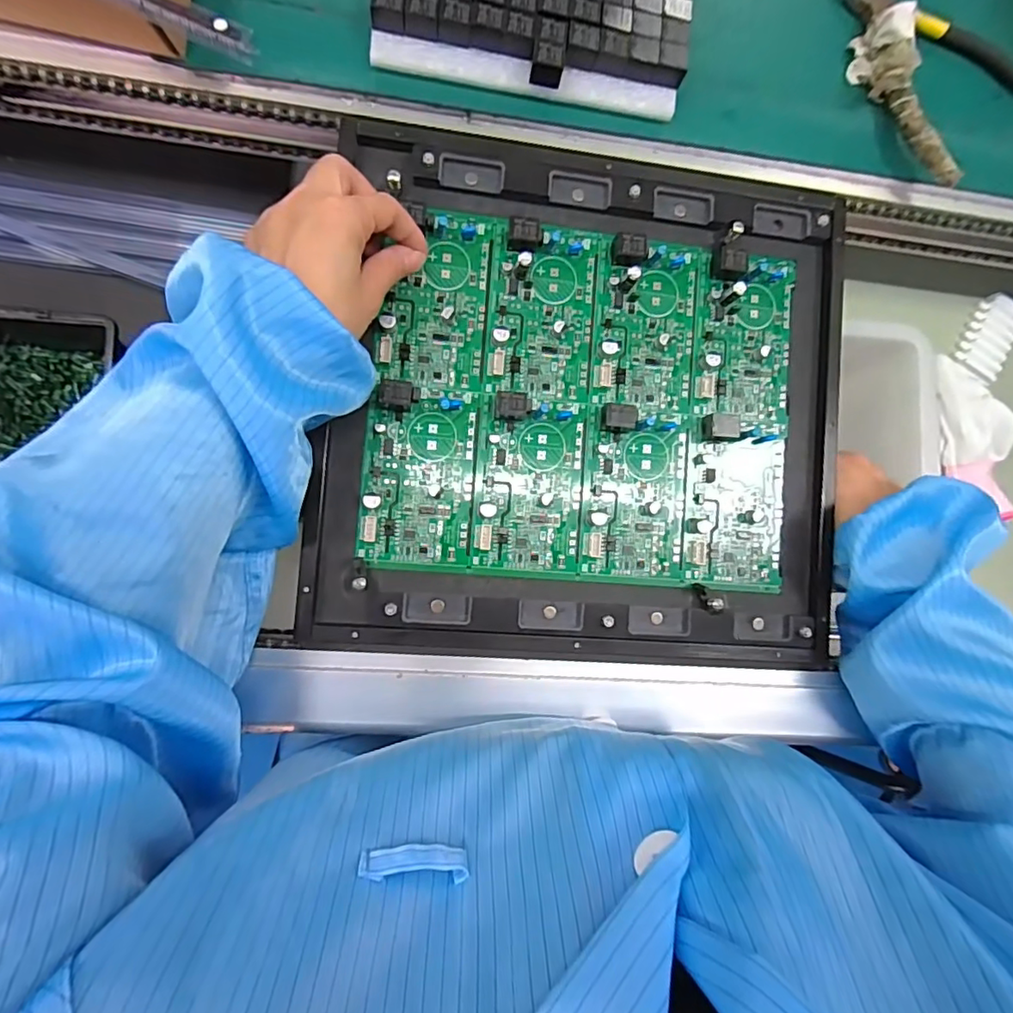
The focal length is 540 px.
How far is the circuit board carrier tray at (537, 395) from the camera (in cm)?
34.9
